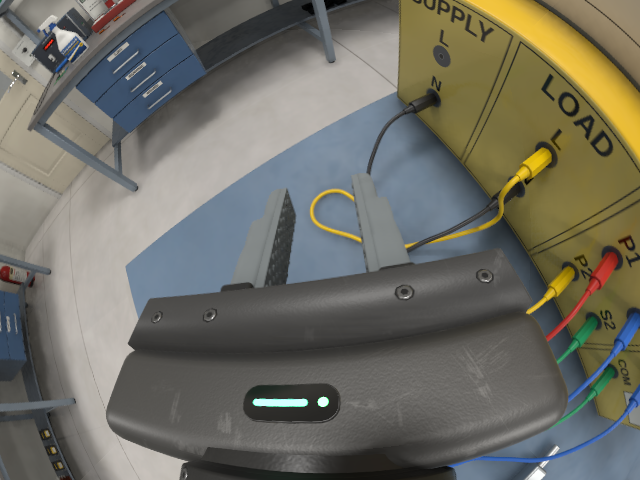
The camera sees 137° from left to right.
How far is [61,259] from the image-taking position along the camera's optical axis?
1.43 metres

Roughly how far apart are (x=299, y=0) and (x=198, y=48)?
792 mm

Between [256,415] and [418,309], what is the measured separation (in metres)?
0.04

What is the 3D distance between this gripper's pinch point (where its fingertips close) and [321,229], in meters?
0.12

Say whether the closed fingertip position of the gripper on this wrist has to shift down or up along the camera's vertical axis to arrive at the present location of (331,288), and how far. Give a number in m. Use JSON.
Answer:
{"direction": "down", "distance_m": 0.037}

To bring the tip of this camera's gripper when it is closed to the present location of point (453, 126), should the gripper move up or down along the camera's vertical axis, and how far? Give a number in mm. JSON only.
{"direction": "up", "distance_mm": 89}

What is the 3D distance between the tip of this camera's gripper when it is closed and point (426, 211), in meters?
0.14

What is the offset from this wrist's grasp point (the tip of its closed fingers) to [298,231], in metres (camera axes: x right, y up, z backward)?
(-0.023, -0.016, -0.121)

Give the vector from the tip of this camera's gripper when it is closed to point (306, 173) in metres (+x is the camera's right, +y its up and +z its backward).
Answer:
(-0.016, 0.048, -0.137)

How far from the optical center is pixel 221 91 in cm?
145.9

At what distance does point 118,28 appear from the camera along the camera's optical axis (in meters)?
0.59

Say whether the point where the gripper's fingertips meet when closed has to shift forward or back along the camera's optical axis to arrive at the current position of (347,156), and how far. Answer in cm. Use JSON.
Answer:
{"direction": "forward", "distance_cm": 13.4}

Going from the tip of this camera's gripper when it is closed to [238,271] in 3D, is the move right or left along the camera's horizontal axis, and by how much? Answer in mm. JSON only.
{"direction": "left", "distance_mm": 32}

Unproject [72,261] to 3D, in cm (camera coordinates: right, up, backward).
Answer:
(-182.5, -15.9, -138.0)

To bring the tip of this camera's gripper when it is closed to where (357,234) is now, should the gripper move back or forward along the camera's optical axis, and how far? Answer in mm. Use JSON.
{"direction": "forward", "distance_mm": 108}

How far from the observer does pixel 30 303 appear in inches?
56.76

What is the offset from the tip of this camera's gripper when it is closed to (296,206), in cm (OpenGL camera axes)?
(-2.6, 1.0, -12.9)

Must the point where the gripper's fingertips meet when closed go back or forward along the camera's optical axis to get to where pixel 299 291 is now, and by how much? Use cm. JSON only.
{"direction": "back", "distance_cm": 8.4}

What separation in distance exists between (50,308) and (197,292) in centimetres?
236.5

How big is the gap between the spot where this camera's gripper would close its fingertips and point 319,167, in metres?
0.15
